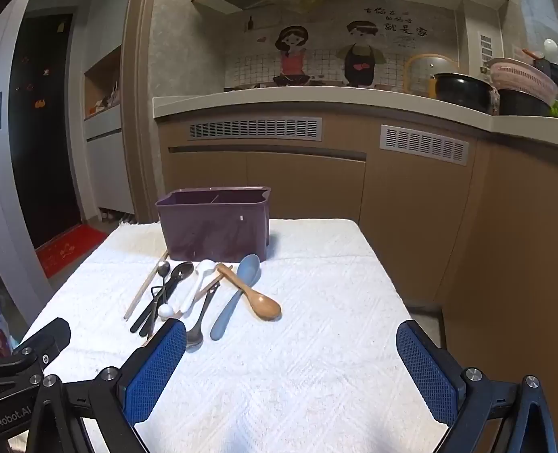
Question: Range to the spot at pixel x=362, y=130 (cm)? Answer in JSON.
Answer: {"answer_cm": 71.8}

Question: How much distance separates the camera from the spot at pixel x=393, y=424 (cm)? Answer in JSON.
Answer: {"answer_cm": 15.5}

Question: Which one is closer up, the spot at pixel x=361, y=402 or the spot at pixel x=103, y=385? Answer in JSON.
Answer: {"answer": "spot at pixel x=103, y=385"}

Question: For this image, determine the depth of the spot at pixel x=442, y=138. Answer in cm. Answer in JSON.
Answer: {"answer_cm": 61.3}

